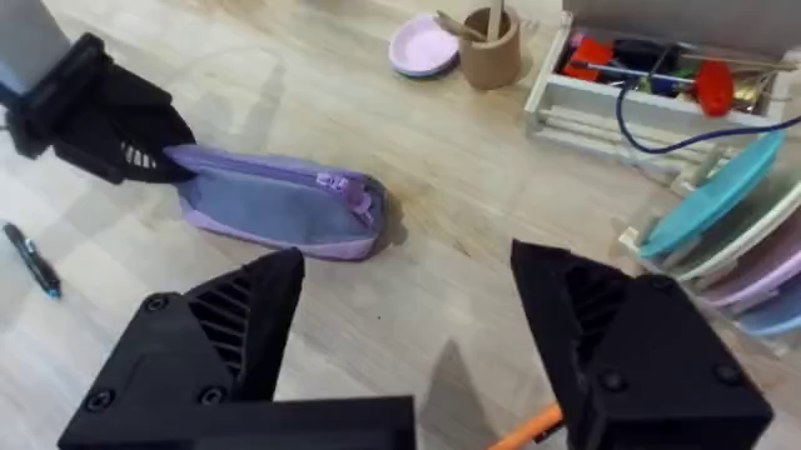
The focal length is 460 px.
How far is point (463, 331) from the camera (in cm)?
37.5
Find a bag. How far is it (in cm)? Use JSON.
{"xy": [277, 200], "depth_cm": 37.4}
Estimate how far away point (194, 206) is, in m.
0.440
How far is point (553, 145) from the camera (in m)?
0.425
